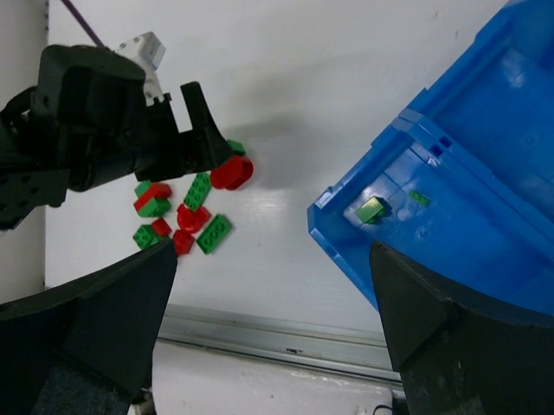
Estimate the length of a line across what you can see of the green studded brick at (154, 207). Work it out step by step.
Physical span ≈ 4.4 cm
Endpoints: (143, 207), (170, 207)
Span in pixels = 170 - 143 = 27 px
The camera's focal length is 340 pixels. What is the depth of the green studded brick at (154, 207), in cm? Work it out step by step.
Depth = focal length * physical span / span in pixels = 340 * 4.4 / 27 = 55.4 cm
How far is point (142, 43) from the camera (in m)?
0.343
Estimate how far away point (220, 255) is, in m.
0.546
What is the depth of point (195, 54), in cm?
58.0
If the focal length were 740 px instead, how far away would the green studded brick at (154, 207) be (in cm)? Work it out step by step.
Depth = focal length * physical span / span in pixels = 740 * 4.4 / 27 = 120.6 cm
